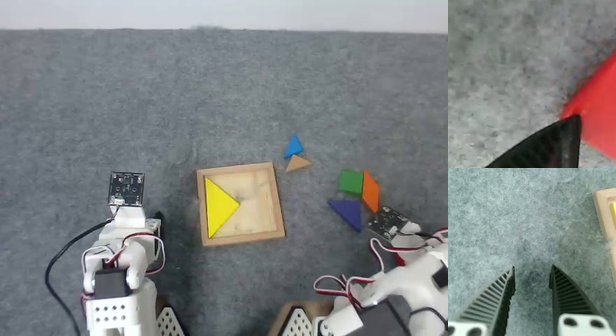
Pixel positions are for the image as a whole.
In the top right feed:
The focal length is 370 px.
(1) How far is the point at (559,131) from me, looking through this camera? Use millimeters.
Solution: About 112 millimeters from the camera.
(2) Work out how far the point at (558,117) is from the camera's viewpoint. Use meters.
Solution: 0.122 meters.
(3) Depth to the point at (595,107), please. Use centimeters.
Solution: The depth is 11.3 centimeters.
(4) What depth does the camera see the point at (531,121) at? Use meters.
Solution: Somewhere near 0.123 meters.
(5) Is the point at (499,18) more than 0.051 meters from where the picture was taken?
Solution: Yes
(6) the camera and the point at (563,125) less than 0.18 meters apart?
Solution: Yes
